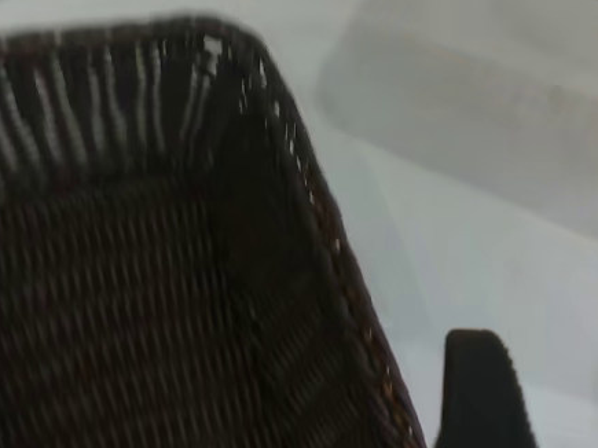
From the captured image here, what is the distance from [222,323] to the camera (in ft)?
1.45

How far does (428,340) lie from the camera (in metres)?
0.45

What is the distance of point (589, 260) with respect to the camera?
484 mm

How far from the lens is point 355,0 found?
58.0cm

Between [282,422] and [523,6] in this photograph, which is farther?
[523,6]

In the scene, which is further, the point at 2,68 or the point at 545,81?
the point at 545,81

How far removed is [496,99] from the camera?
1.773ft

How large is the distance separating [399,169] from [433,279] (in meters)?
0.07

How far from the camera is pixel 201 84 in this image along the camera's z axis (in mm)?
454

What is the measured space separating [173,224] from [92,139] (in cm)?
6.3

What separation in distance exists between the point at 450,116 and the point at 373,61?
0.210 feet

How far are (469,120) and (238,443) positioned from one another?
0.25 m

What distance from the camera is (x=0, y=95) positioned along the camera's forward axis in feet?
1.35

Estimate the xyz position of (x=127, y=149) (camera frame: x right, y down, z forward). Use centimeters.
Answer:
(-9.6, -4.2, 47.8)

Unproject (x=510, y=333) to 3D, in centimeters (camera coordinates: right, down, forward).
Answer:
(11.6, 6.0, 45.9)

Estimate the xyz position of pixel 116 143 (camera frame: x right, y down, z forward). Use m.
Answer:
(-0.101, -0.045, 0.471)

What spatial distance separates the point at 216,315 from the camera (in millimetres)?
444

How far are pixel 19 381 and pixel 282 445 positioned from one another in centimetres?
13.1

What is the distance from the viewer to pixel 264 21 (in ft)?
1.84

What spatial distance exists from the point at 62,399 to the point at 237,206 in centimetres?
13.0
